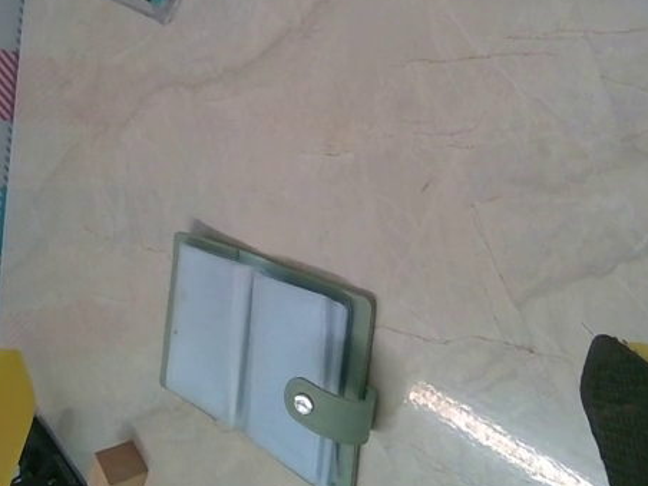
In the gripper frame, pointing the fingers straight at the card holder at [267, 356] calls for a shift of 0.020m left and 0.151m down.
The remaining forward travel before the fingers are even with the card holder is 0.155m.
